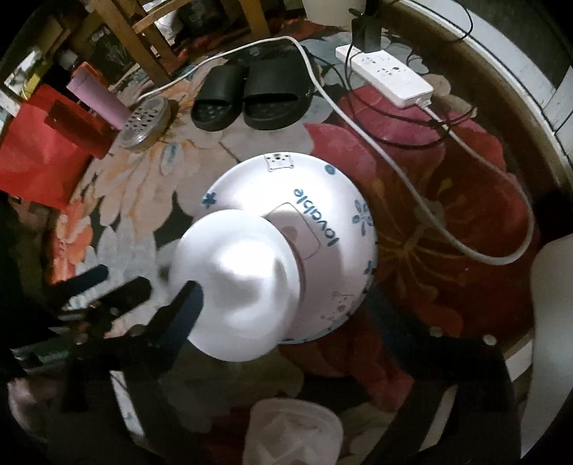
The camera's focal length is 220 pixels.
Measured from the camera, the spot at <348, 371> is 20.0 cm away.
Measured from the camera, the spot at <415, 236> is 22.3 cm away.
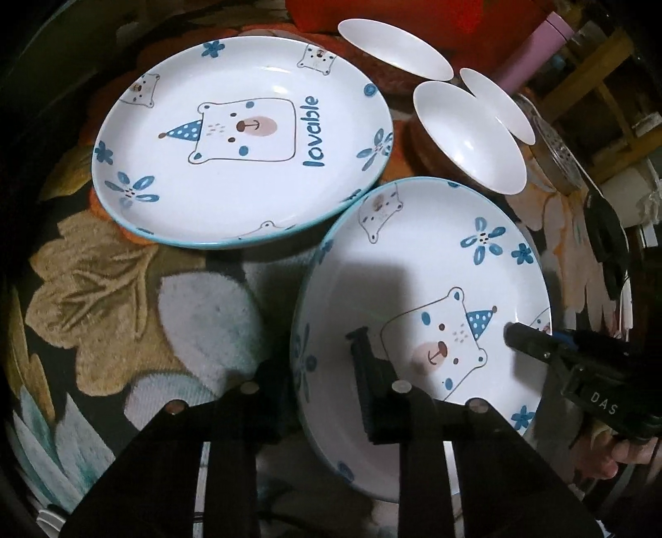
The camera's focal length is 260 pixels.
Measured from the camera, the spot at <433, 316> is 14.4 cm away.
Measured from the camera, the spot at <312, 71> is 15.0 cm away.
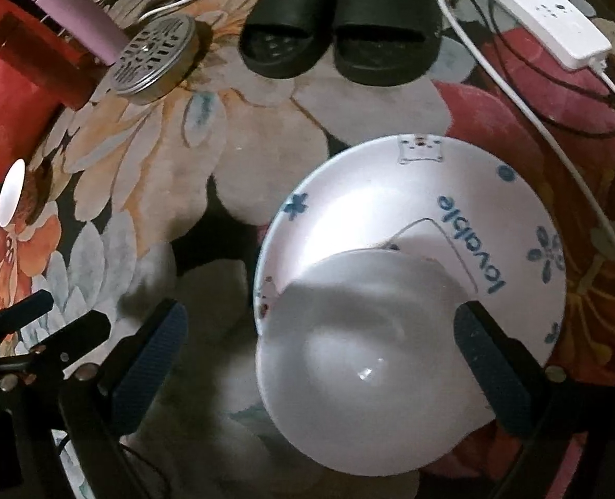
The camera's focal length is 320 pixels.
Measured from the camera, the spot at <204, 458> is 23.8 cm away.
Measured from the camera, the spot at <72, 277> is 32.1 cm away.
